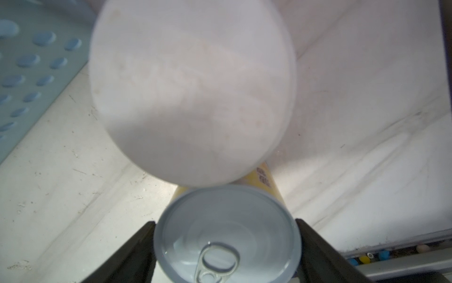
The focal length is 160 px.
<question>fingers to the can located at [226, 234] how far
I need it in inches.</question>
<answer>around 0.6 in</answer>
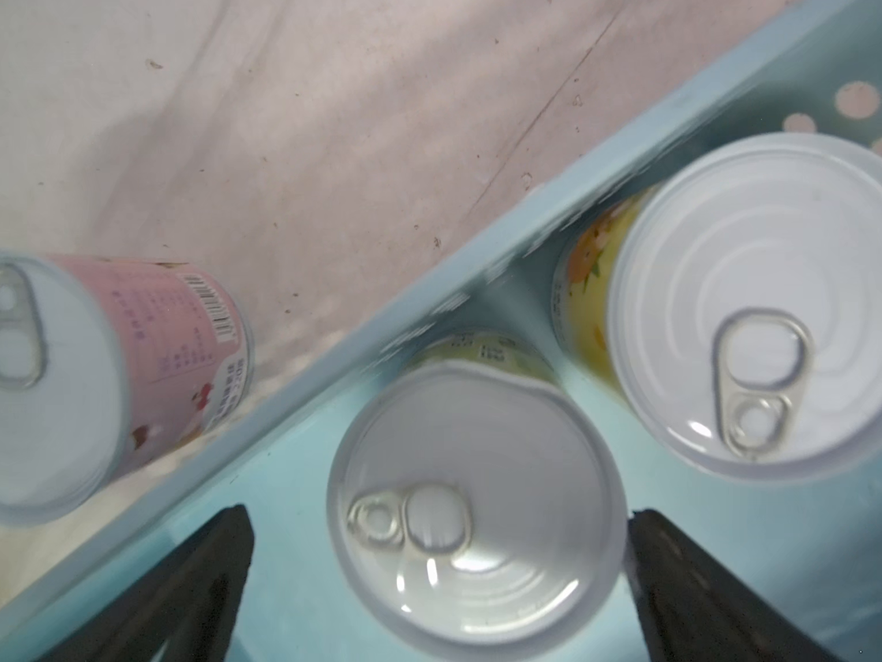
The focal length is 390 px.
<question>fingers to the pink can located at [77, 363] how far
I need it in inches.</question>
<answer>around 4.3 in</answer>
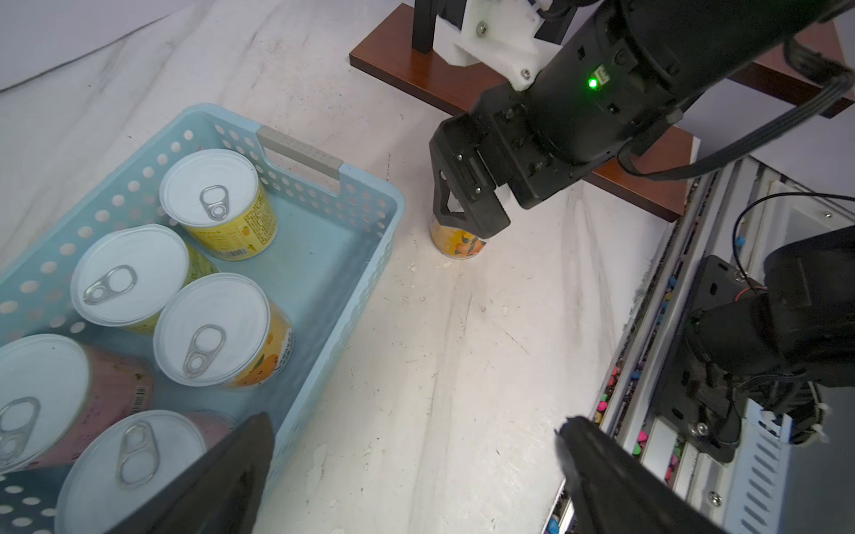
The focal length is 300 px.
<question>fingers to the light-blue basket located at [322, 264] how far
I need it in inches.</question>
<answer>around 9.3 in</answer>
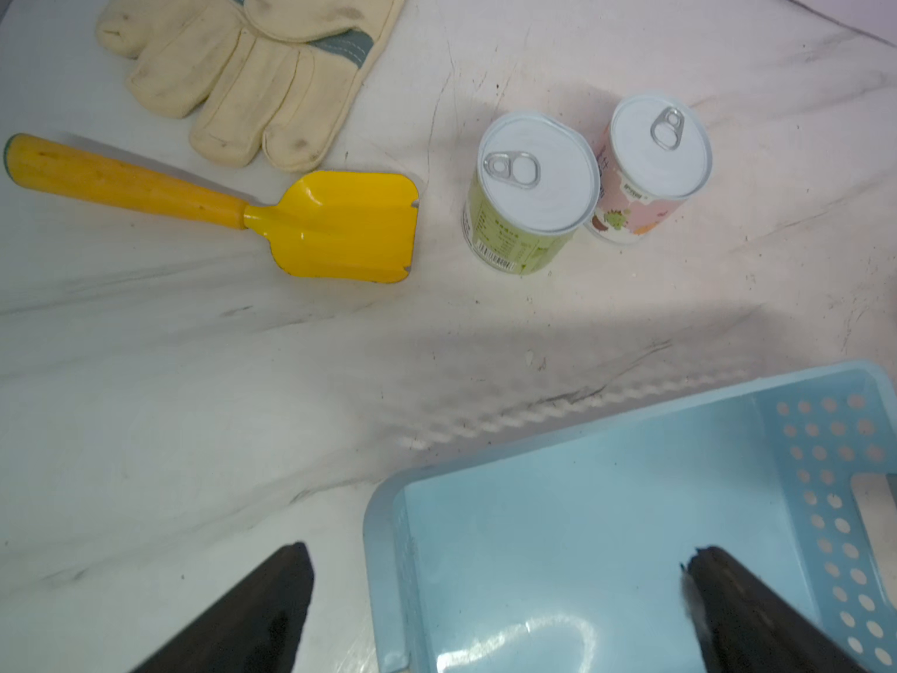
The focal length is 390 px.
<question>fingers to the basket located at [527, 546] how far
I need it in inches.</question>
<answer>around 6.4 in</answer>
